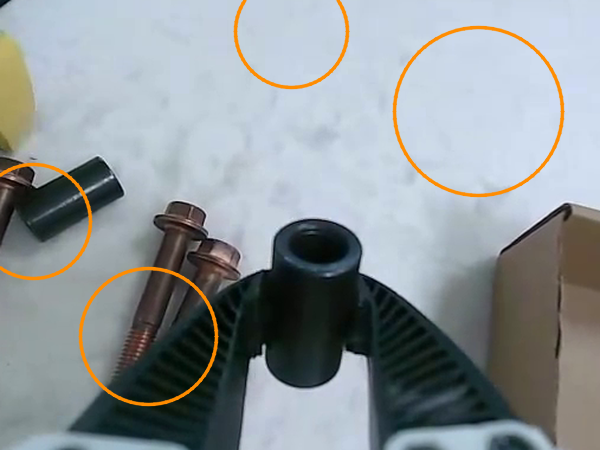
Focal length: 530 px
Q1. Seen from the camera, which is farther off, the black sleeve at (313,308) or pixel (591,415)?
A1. pixel (591,415)

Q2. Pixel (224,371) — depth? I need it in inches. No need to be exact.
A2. 4

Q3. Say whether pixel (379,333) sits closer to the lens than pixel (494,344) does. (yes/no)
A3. yes

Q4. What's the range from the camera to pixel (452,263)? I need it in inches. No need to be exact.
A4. 9

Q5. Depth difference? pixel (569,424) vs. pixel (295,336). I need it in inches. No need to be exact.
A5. 3

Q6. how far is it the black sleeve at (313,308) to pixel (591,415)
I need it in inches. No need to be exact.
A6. 6

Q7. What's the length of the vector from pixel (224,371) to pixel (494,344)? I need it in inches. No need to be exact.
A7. 5

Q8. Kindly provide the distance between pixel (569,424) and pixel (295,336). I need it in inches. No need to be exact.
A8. 5

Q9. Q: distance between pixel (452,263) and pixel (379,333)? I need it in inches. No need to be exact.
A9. 5

